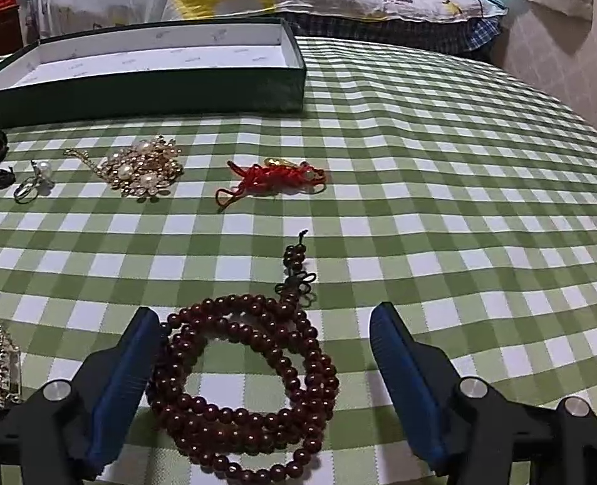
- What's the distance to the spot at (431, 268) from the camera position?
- The spot at (431, 268) has a depth from the camera of 173 mm.
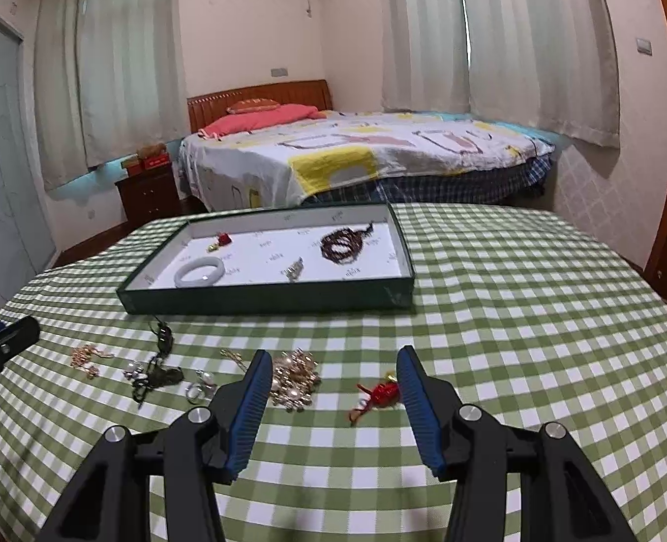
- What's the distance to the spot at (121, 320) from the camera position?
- The spot at (121, 320) has a depth from the camera of 300 mm.
